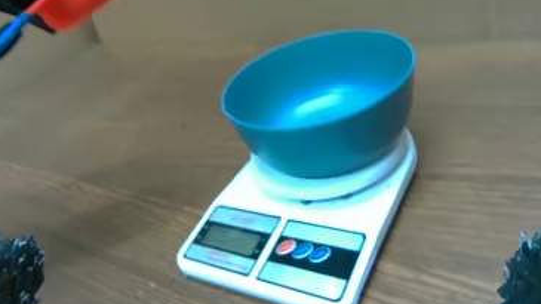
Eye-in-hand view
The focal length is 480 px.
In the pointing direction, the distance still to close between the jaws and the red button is 20.6 cm.
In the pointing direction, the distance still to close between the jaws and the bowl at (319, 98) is 36.5 cm.
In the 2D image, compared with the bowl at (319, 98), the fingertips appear lower.
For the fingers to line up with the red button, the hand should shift 0.6 cm to the right.
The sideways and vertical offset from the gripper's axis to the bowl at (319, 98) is 3.9 cm to the right and 13.9 cm down.
